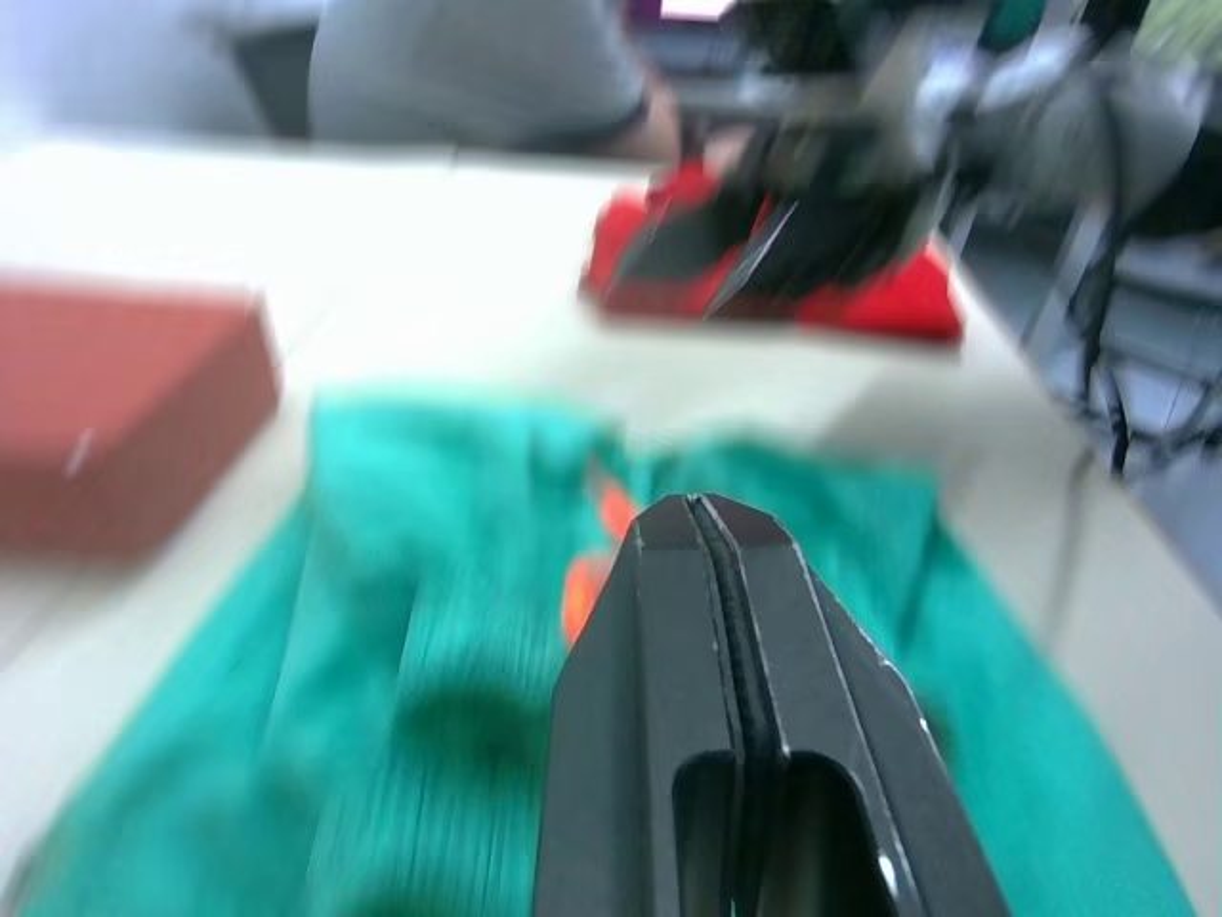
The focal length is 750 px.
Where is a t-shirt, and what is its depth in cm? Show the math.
Position in the image: (447, 71)
Opposite edges: (312, 73), (642, 73)
Apparent size = 642 - 312 = 330 px
True size: about 38.7 cm
Depth = focal length * true size / apparent size = 750 * 38.7 / 330 = 88.0 cm
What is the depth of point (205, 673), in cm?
21.0
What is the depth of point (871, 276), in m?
0.256
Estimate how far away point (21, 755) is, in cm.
19.6
